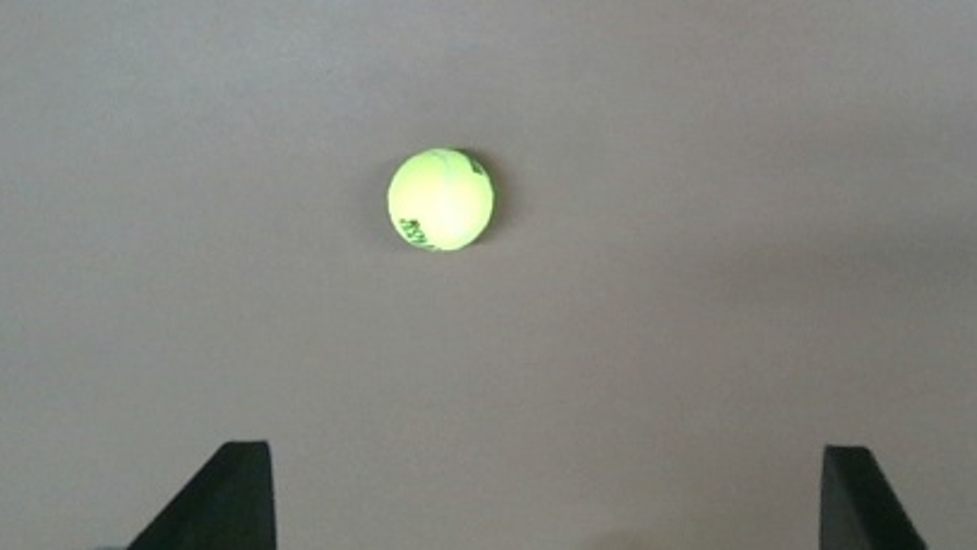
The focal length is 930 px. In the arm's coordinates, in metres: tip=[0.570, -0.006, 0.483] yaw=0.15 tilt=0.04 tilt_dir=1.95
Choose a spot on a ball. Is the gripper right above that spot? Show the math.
Ball: pixel (440, 190)
Going straight down, the gripper lands at: (599, 204)
Offset right in the image ≈ -0.101 m
Offset up in the image ≈ 0.016 m
Image right, in the arm's axes = (cos(yaw), sin(yaw)) = (cos(0.15), sin(0.15)) = (0.989, 0.149)
Image up, in the arm's axes = (-sin(yaw), cos(yaw)) = (-0.149, 0.989)
Move = offset right * image right + offset up * image up = -0.101 * (0.989, 0.149) + 0.016 * (-0.149, 0.989) = (-0.102, 0.001) m
Target = tip + move = (0.570, -0.006) + (-0.102, 0.001) = (0.468, -0.005) m
Distance to move = sqrt((-0.102)^2 + 0.001^2) = 0.102 m
Lined up (within 0.02 m)? 0.102 >= 0.02, so no
